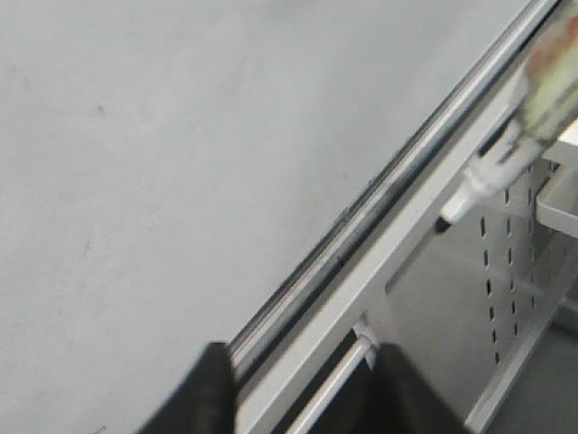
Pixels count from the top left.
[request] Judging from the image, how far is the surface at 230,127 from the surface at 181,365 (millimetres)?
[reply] 101 mm.
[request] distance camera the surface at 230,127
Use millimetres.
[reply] 225 mm.
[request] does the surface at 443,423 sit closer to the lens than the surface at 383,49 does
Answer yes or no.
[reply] Yes.
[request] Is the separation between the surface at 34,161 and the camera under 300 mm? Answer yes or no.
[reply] Yes.
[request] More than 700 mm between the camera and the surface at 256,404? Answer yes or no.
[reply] No.
